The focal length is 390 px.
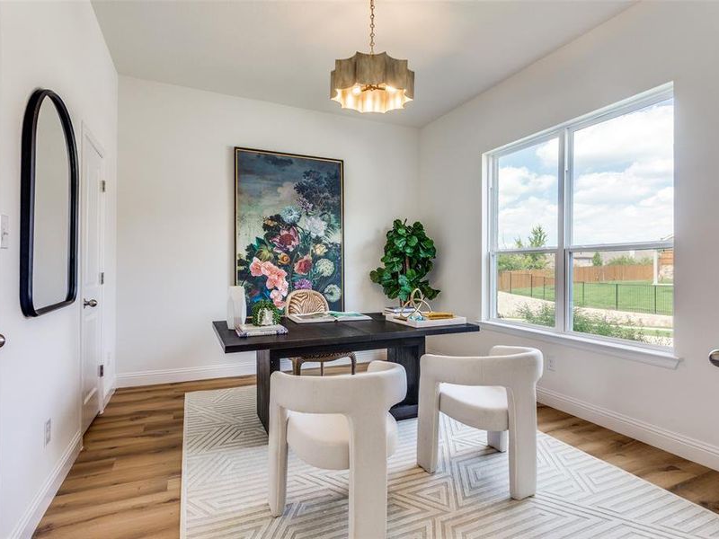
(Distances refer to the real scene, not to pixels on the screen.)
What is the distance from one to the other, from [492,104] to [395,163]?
1390 mm

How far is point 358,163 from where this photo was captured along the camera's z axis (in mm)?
4559

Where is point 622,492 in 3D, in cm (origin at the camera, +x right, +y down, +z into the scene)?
(130, 110, 188)

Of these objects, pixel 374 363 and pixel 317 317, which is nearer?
pixel 374 363

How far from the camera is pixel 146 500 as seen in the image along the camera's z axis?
6.03ft

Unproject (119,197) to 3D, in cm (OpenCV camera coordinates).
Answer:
(-217, -66, 353)

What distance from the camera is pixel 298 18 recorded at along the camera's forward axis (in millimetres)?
2698

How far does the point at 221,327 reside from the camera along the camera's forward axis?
2487 millimetres

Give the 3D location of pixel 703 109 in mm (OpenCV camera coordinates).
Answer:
(1955, -912, 2164)

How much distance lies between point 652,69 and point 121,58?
3.97 metres

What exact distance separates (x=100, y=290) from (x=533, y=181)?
3694 millimetres

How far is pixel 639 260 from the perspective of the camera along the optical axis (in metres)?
2.58

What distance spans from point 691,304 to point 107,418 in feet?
12.8

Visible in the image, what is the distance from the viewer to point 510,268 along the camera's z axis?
3.66 metres

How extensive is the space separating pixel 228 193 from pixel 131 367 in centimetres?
187

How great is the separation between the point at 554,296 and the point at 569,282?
167mm

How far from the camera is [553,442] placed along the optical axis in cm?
243

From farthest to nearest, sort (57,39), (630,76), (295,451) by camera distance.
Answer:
1. (630,76)
2. (57,39)
3. (295,451)

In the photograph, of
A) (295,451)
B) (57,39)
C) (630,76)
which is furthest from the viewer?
(630,76)

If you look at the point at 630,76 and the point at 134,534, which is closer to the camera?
the point at 134,534

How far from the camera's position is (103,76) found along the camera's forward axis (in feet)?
9.86

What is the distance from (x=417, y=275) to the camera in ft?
14.6
